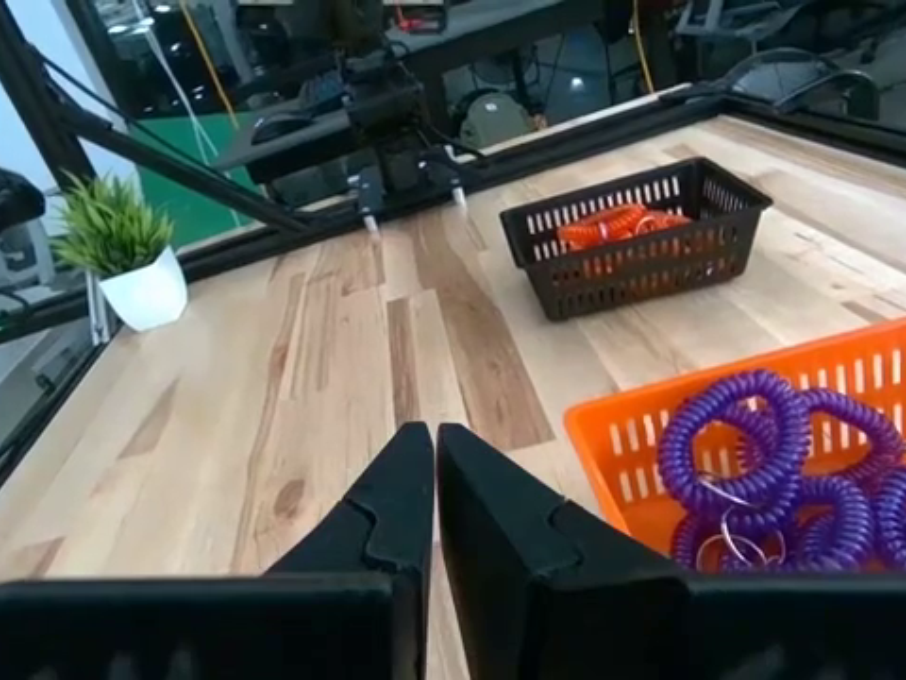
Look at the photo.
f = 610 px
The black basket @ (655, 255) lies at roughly 39.1 cm from the camera.
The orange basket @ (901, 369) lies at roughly 24.3 cm from the camera.
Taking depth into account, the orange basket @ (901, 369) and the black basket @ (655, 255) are 16.6 cm apart.
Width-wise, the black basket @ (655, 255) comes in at 15.1 cm.
